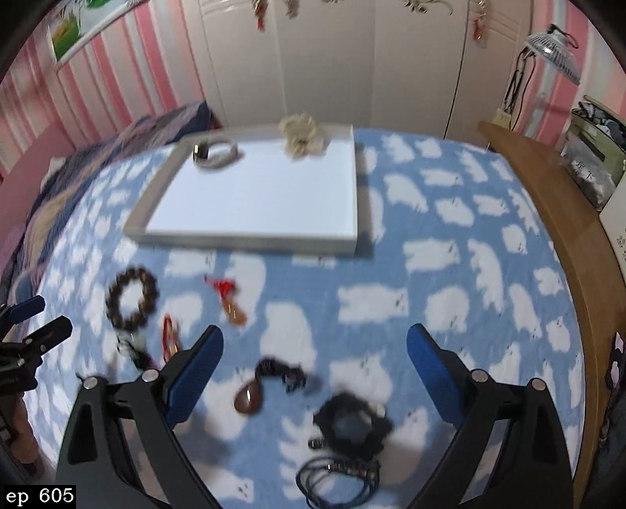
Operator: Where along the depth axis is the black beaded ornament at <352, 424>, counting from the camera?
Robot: It's about 17.8 centimetres away.
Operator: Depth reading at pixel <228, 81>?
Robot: I'd estimate 84.3 centimetres.
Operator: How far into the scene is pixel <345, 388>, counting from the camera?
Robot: Its depth is about 19.8 centimetres.
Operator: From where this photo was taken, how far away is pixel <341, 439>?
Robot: 15.9 centimetres.
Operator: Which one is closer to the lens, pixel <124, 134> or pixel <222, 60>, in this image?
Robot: The nearer one is pixel <222, 60>.
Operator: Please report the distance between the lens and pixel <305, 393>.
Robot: Its depth is about 19.7 centimetres.
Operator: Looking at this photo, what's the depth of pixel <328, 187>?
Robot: 33.0 centimetres.
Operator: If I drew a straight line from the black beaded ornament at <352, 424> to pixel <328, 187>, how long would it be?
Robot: It's about 29.3 centimetres.
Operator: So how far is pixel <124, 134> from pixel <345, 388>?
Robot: Roughly 177.9 centimetres in a straight line.
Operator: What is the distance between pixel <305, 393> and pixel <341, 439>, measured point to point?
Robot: ~5.6 centimetres
